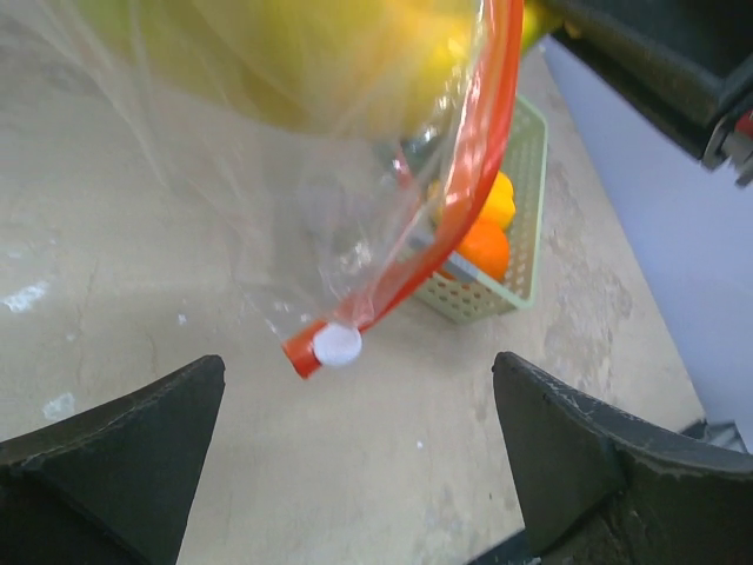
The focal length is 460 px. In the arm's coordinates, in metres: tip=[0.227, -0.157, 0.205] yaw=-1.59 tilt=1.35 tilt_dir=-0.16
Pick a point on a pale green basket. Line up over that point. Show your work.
Pale green basket: pixel (474, 297)
Spot straight below the gripper: (207, 443)
Gap right in the image ≈ 0.191 m
Gap up in the image ≈ 0.128 m
Image right, in the arm's axes = (cos(yaw), sin(yaw)) = (cos(-1.59), sin(-1.59)) = (-0.019, -1.000)
Image up, in the arm's axes = (-sin(yaw), cos(yaw)) = (1.000, -0.019)
Move = gap right * image right + gap up * image up = 0.191 * (-0.019, -1.000) + 0.128 * (1.000, -0.019) = (0.124, -0.193) m
Goal = tip + move = (0.227, -0.157) + (0.124, -0.193) = (0.351, -0.350) m
Length of the move = sqrt(0.124^2 + (-0.193)^2) = 0.229 m
Lined up to begin with (within 0.02 m)? 0.229 >= 0.02, so no
